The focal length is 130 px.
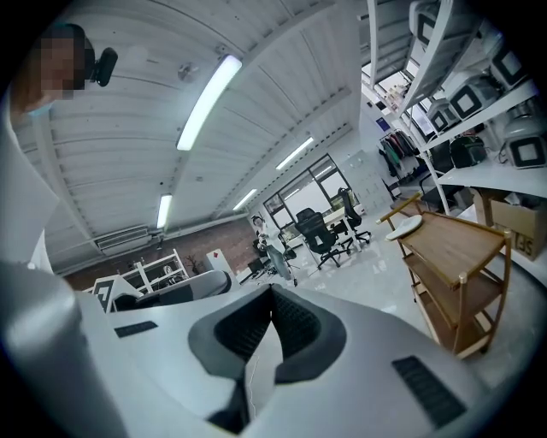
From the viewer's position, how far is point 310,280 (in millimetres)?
2170

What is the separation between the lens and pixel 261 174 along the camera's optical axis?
4.118 m

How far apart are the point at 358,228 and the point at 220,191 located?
3.997 metres

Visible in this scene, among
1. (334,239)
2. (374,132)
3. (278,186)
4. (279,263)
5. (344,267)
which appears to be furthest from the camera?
(278,186)

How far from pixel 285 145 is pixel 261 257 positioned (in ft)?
13.948

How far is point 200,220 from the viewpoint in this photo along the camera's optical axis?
4320mm

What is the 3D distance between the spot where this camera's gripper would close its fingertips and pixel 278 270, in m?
2.478

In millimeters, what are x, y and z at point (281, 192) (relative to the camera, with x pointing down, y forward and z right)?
(-1270, 5148, 374)

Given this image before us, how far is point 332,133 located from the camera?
3.654 metres

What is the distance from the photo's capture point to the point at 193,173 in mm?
2321

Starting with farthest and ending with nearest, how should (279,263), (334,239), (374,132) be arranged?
(374,132), (279,263), (334,239)

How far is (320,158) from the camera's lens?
14.246 feet

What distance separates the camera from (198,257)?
3.869 metres

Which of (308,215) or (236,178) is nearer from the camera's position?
(308,215)

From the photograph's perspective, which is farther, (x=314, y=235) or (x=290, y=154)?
(x=290, y=154)

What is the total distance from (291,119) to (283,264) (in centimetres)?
301.9

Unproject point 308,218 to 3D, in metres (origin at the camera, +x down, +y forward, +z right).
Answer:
(-0.082, 2.159, 0.609)

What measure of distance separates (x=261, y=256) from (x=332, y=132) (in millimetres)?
5444

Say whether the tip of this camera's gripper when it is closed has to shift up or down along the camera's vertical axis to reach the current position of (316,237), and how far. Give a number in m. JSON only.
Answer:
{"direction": "down", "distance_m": 0.195}

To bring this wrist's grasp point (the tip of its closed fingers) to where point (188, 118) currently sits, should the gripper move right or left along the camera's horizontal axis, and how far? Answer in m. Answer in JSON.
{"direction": "left", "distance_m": 0.885}

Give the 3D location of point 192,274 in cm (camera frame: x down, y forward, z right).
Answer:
(155.9, 347.0, -244.6)

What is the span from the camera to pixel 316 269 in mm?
2440

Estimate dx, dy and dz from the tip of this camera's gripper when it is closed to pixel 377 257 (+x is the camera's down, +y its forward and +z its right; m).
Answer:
(0.448, 1.442, 1.532)

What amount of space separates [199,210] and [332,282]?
414.7cm

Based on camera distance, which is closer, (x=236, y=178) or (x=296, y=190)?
(x=236, y=178)

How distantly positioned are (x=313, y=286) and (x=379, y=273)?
1012mm

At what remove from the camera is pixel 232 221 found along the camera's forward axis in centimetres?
529.7
